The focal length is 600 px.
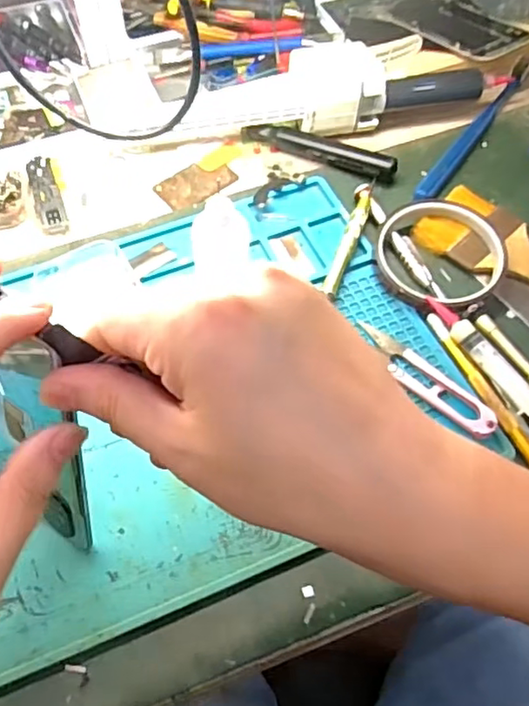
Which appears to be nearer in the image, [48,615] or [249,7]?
[48,615]

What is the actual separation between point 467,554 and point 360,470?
4.4cm

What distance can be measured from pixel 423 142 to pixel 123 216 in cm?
24.9

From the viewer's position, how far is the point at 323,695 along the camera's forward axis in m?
0.606

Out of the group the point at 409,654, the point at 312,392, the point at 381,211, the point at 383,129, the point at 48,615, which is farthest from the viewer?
the point at 409,654

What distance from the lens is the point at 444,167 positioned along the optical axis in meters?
0.470

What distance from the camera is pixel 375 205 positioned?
1.453 feet

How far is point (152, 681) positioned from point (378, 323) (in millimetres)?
250

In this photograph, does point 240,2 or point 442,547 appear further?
point 240,2

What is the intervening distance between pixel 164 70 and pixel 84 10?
0.264 ft

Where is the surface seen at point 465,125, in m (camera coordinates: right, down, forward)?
(0.162, -0.184, 0.499)

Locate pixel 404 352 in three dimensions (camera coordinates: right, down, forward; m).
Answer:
(0.088, 0.000, 0.385)

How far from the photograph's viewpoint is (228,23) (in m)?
0.541

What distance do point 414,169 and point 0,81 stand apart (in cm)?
36.6

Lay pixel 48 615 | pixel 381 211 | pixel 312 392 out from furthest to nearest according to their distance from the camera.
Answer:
pixel 381 211, pixel 48 615, pixel 312 392

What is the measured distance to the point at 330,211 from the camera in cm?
44.6

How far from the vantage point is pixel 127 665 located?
29.1 centimetres

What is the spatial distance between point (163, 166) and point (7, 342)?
32.1 cm

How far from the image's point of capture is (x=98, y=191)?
459mm

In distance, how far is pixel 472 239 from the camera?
432mm

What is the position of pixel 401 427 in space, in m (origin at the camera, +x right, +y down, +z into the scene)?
(0.041, 0.022, 0.182)

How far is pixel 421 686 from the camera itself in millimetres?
534

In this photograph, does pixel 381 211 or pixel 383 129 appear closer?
pixel 381 211
